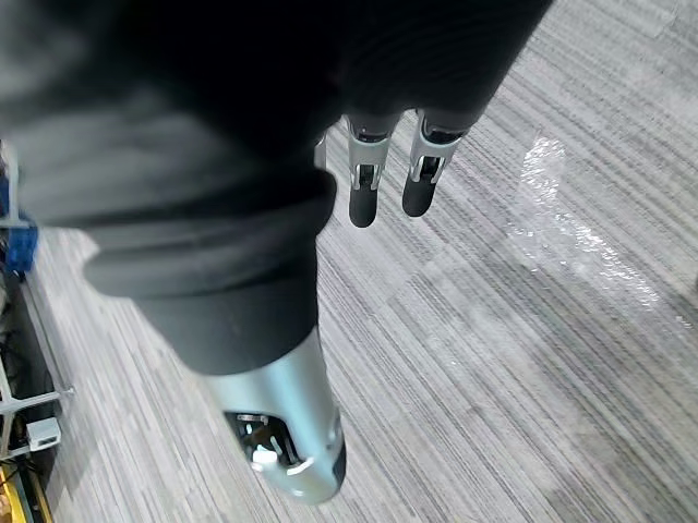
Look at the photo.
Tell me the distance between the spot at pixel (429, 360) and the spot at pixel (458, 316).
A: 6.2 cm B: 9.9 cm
B
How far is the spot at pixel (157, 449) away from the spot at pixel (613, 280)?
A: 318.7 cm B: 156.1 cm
B
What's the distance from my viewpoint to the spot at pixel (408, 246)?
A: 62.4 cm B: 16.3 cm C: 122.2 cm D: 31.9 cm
A
